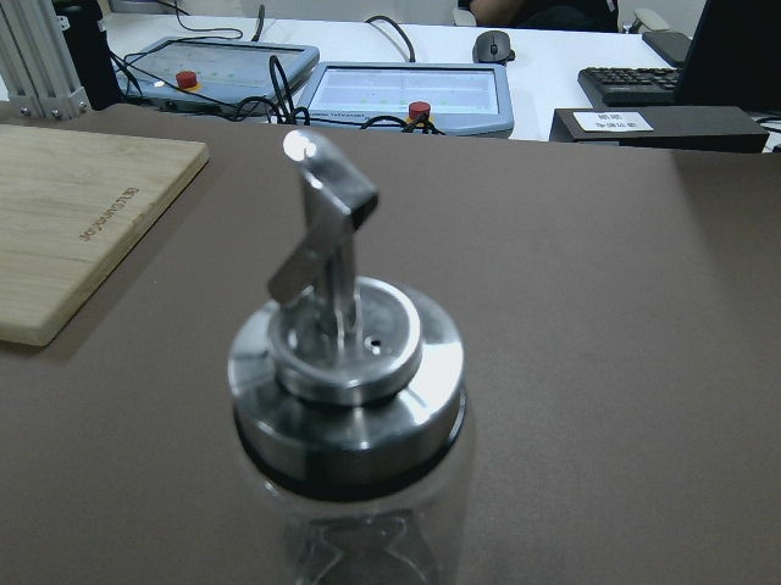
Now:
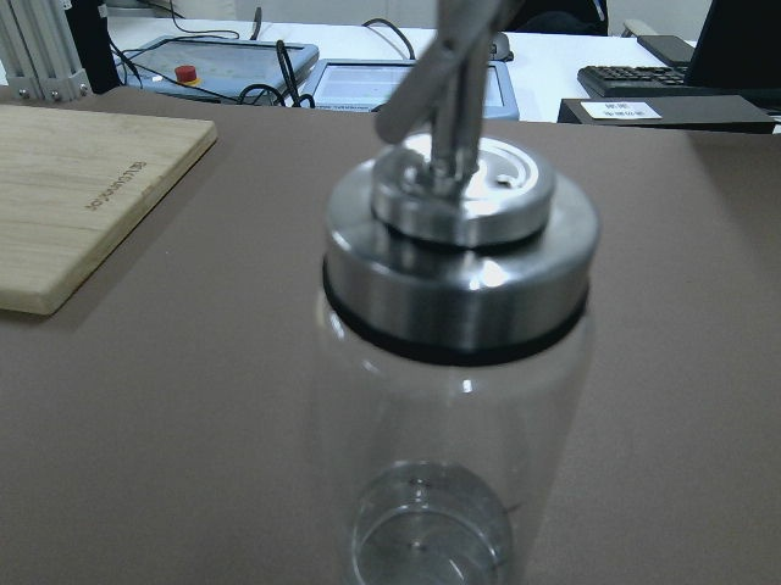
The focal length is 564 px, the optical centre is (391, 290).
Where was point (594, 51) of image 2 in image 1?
[597, 50]
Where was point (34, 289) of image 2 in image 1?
[29, 323]
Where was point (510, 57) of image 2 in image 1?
[511, 57]
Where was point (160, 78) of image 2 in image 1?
[162, 84]
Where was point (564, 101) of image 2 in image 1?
[557, 111]
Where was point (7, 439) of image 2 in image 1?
[2, 471]
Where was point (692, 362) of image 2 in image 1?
[647, 400]
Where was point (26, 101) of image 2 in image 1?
[27, 119]
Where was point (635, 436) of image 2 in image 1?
[583, 476]
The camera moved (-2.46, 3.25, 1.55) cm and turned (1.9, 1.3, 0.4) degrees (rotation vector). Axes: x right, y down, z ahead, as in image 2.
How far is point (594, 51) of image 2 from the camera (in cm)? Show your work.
Same point in image 1: (597, 50)
Lens distortion: small
With the camera's turn undone = (597, 50) rotated by (-1.9, -1.3, -0.4) degrees = (578, 72)
Parallax in y = 72 - 51 = 21 px
Pixels from centre = 72 - 290 = -218 px
Depth = (focal length * move down - pixels from centre * move ahead) / parallax = (564 * 3.25 - (-218) * 1.55) / 21 = (1833 - (-337.9)) / 21 = 2170.9 / 21 = 103.4 cm
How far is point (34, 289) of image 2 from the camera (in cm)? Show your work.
Same point in image 1: (29, 323)
Lens distortion: small
With the camera's turn undone = (29, 323) rotated by (-1.9, -1.3, -0.4) degrees = (10, 345)
Parallax in y = 345 - 289 = 56 px
Pixels from centre = 345 - 290 = 55 px
Depth = (focal length * move down - pixels from centre * move ahead) / parallax = (564 * 3.25 - 55 * 1.55) / 56 = (1833 - 85.25) / 56 = 1747.75 / 56 = 31.2 cm
